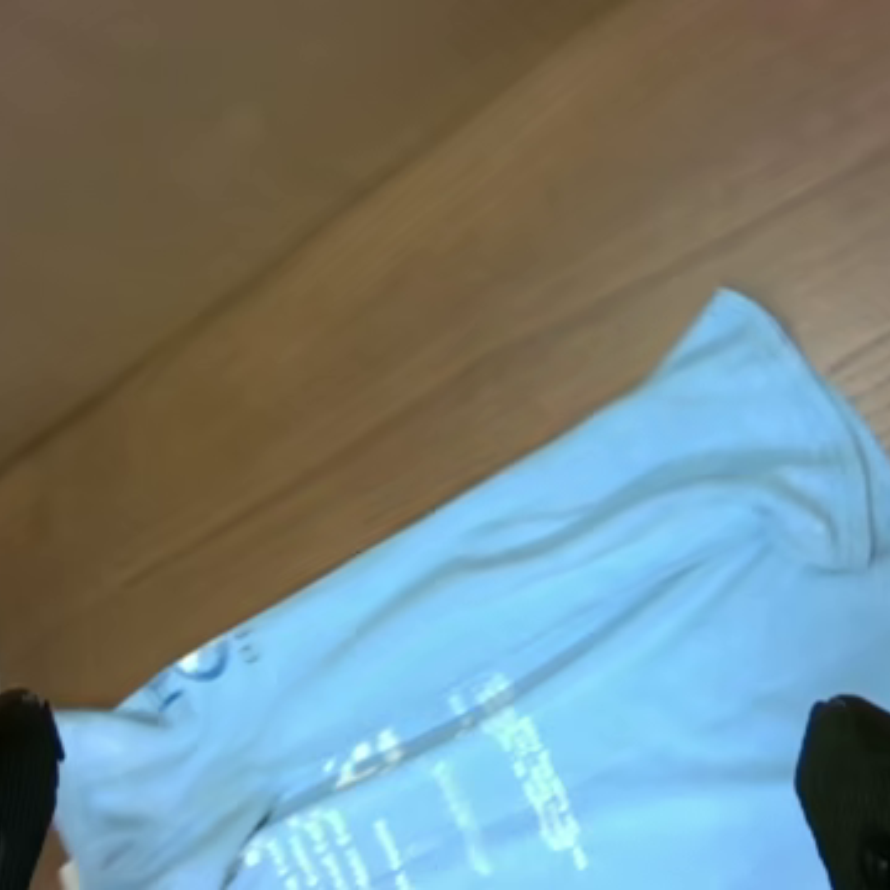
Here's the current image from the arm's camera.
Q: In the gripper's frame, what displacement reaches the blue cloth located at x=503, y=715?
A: right: 4.4 centimeters, down: 28.7 centimeters, forward: 30.8 centimeters
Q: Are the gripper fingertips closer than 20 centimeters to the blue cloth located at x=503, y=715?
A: no
